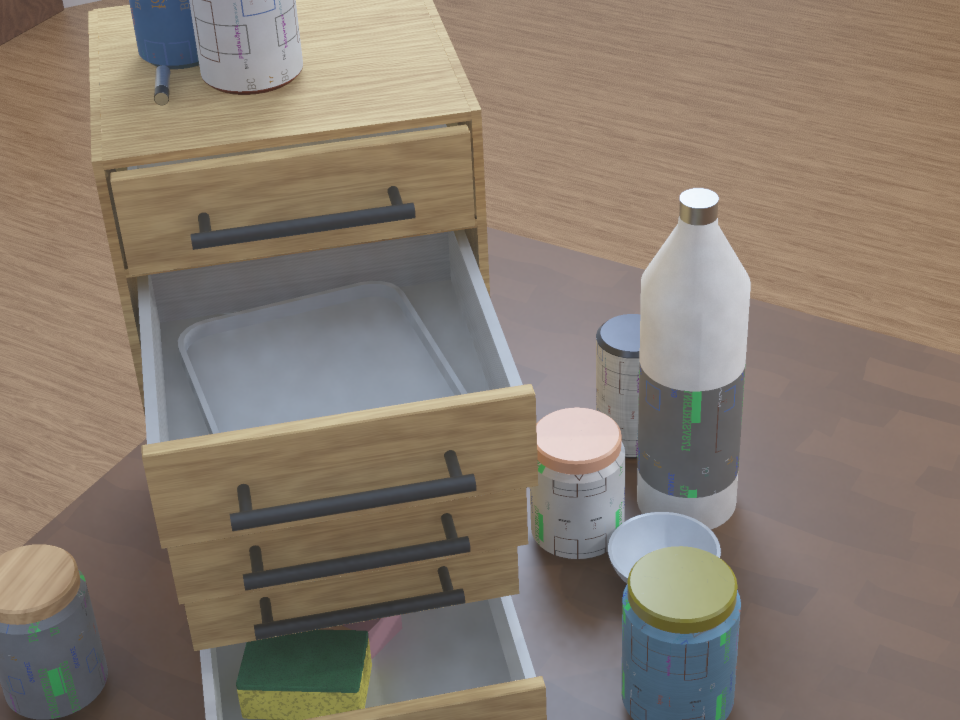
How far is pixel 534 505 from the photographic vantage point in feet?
4.540

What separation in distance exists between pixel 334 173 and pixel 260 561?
0.880ft

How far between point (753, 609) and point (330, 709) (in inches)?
14.12

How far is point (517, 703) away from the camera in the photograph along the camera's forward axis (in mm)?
1172

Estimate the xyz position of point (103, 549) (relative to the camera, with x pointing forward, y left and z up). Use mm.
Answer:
(1432, 331, -167)

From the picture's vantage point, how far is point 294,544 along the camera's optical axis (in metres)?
1.102

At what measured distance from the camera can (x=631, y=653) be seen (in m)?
1.205

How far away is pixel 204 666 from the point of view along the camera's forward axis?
3.994ft

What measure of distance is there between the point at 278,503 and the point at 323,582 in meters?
0.170

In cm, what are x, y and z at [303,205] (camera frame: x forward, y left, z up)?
(112.6, 12.2, 10.7)

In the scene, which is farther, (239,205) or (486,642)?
(486,642)

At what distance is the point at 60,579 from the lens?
1229 mm

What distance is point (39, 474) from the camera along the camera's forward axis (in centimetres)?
279.7

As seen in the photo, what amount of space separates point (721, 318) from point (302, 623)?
1.336 ft

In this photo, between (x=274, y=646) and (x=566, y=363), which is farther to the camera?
(x=566, y=363)

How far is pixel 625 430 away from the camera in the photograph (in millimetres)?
1478

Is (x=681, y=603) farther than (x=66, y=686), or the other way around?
(x=66, y=686)
